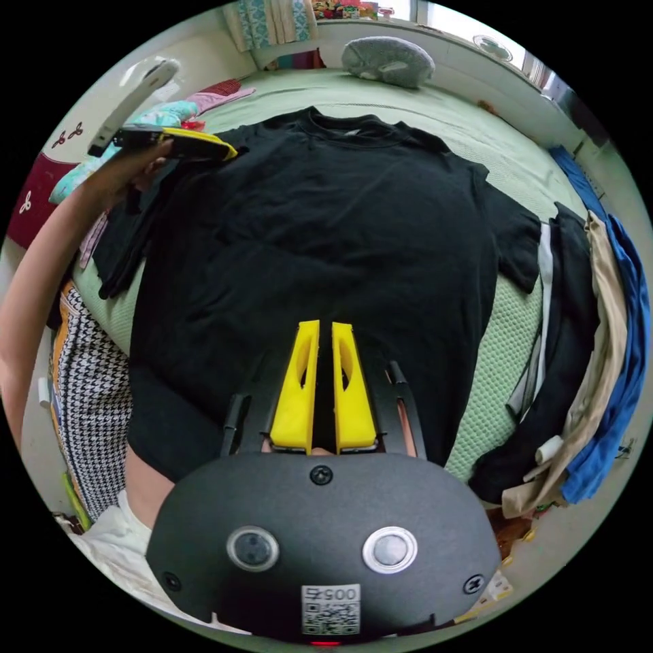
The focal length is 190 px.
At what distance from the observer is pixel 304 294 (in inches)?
6.26

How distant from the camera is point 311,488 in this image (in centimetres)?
4.1

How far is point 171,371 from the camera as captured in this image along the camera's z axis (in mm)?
167

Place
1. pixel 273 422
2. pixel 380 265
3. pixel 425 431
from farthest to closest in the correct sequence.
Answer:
pixel 380 265
pixel 425 431
pixel 273 422

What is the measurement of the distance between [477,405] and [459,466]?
61mm

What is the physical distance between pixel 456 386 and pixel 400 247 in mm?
129

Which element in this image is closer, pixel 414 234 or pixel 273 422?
pixel 273 422

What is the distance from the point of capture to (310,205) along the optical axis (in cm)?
17.2

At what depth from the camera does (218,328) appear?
0.161 m

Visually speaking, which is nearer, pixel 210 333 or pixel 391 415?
pixel 391 415

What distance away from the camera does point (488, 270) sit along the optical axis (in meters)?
0.140

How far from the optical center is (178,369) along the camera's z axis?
16.5 cm

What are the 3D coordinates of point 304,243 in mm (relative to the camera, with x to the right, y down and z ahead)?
(-23, -81, 166)

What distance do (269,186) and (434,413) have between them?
284mm

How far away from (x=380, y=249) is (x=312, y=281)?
0.222 ft

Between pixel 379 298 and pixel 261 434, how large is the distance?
0.130 m

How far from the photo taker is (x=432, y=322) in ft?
0.471

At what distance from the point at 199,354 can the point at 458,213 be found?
0.306 meters

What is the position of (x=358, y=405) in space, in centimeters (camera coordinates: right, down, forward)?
(1.2, 2.9, 7.0)

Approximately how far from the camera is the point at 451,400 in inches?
5.15

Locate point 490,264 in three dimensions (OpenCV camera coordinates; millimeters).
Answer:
(159, -63, 139)

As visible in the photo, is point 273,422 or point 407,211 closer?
point 273,422

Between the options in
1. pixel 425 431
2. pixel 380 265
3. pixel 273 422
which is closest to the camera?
pixel 273 422
